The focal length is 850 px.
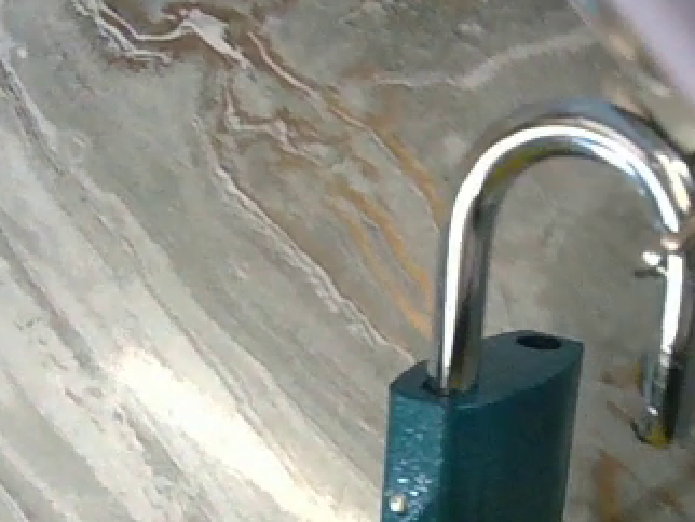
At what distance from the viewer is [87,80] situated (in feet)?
0.422

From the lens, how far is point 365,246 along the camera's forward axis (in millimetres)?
112

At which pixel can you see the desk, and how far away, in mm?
[16,333], 135 mm

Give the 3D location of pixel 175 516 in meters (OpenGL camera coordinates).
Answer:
(-0.025, -0.037, -0.124)

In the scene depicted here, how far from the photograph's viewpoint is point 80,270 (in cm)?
13.0

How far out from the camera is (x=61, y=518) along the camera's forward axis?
0.433 ft

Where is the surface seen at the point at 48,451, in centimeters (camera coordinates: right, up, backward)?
(-4.5, -2.9, -13.3)

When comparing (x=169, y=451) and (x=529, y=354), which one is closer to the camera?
(x=529, y=354)

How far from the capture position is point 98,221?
0.128 m

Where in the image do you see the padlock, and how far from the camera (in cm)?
(478, 484), 6.8 cm

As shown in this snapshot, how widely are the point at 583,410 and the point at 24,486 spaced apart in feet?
0.287

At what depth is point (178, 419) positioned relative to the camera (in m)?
0.123

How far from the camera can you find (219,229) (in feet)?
0.395

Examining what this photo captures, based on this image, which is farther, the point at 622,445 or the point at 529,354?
the point at 622,445

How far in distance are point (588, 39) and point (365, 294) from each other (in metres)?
0.042

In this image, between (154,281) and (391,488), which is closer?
(391,488)

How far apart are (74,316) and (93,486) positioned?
0.084 ft

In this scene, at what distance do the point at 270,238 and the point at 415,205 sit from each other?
0.069ft

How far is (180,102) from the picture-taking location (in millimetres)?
123
